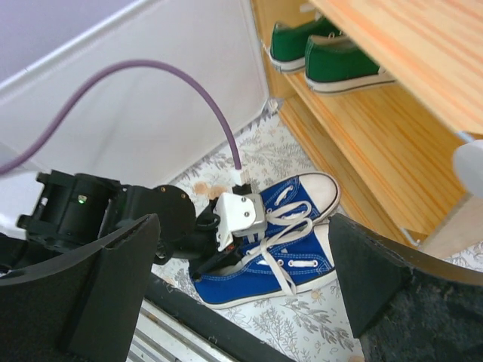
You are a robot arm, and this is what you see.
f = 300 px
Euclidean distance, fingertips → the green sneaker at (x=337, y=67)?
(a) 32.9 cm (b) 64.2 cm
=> (a) 32.9 cm
